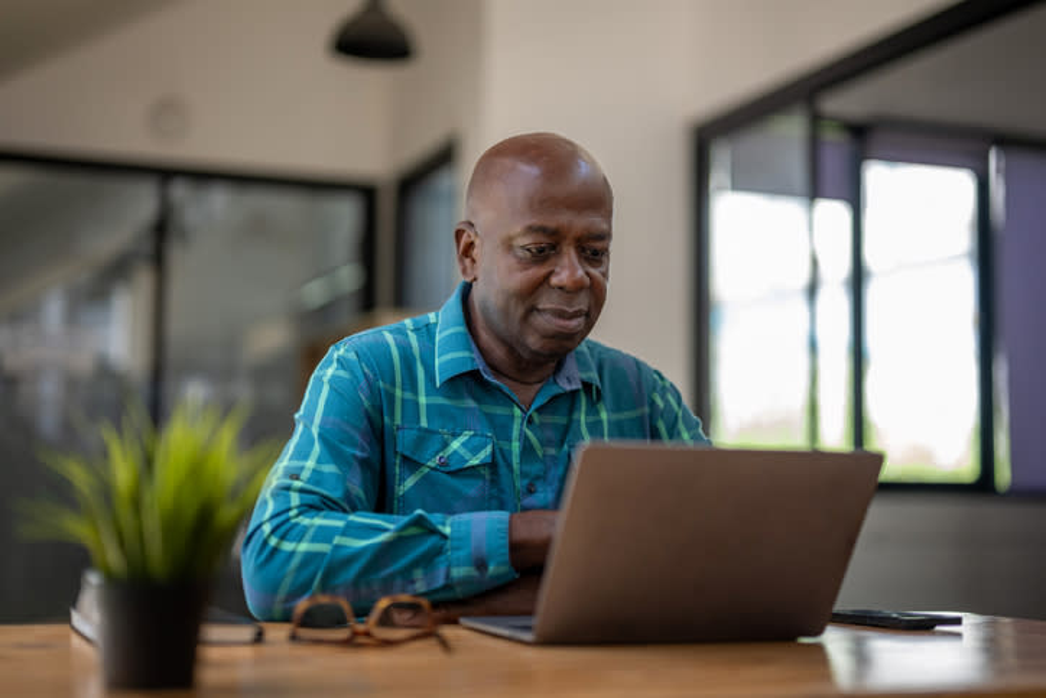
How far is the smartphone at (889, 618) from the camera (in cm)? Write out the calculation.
Edges: (831, 616), (962, 624)
True span across the view ~ 16.1 cm
Apparent span = sqrt((962 - 831)**2 + (624 - 616)**2) = 131 px
Focal length ~ 1280 px
Depth = focal length * true span / apparent span = 1280 * 16.1 / 131 = 157.3 cm
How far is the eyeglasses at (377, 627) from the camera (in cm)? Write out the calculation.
Edges: (289, 633), (448, 641)
True span across the view ~ 16.6 cm
Apparent span = sqrt((448 - 289)**2 + (641 - 633)**2) = 159 px
Depth = focal length * true span / apparent span = 1280 * 16.6 / 159 = 133.6 cm
